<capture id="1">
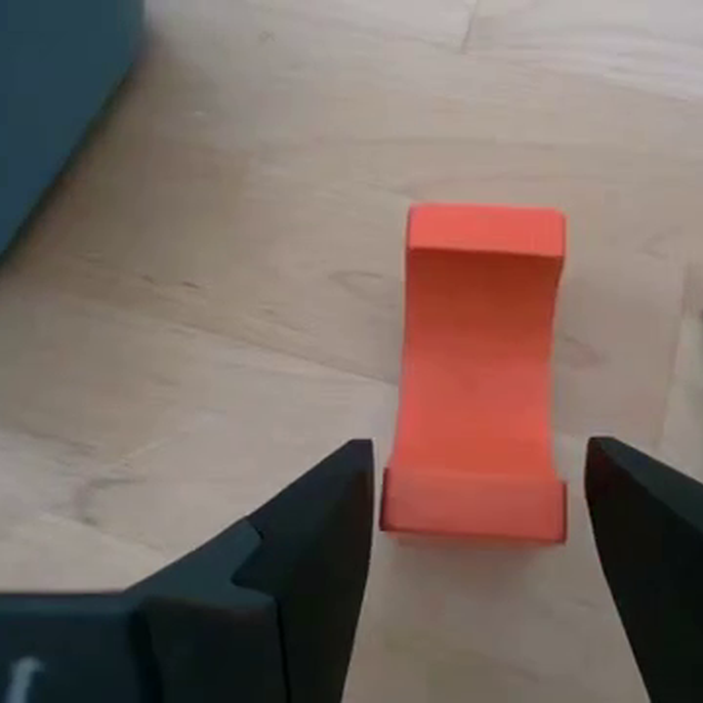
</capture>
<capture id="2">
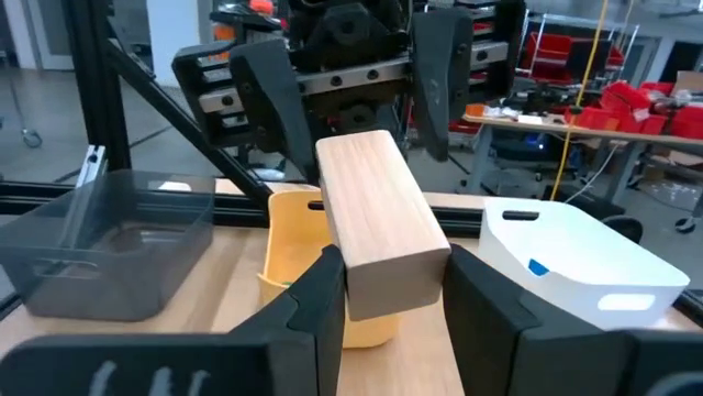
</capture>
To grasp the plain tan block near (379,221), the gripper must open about 1.2 inches.
